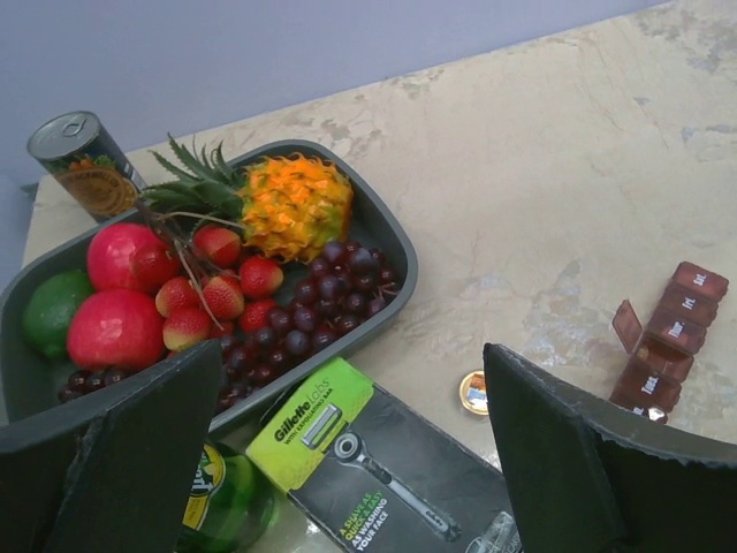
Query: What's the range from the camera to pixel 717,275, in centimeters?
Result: 38.2 cm.
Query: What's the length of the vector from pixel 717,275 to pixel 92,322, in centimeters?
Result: 53.0 cm.
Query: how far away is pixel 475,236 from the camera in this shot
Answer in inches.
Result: 18.2 in.
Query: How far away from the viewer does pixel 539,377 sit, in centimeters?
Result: 10.9 cm.
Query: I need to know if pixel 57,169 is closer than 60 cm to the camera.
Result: Yes.
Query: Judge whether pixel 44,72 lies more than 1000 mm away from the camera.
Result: No.
